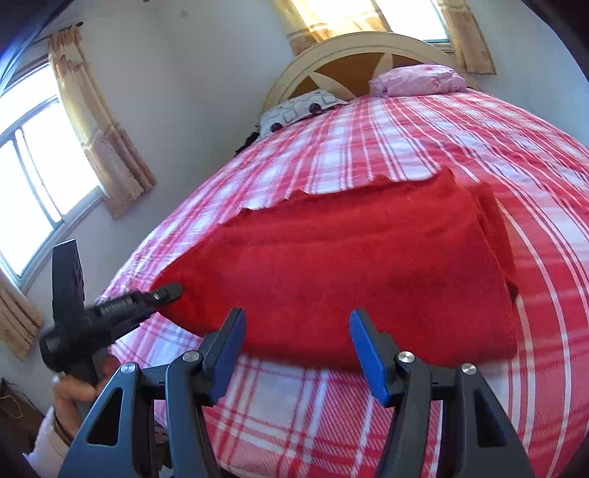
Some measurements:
The z-distance from the camera to point x=277, y=144 is 0.907 m.
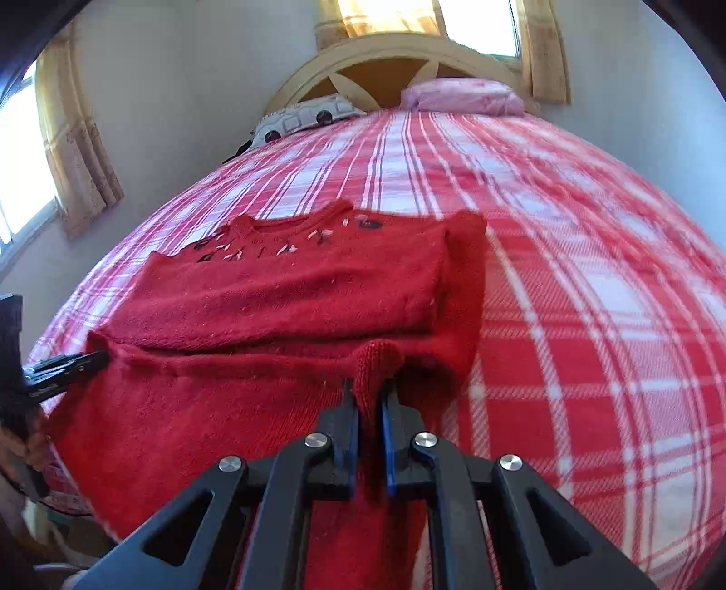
The z-distance from the camera to point x=534, y=403 is 0.111 m.
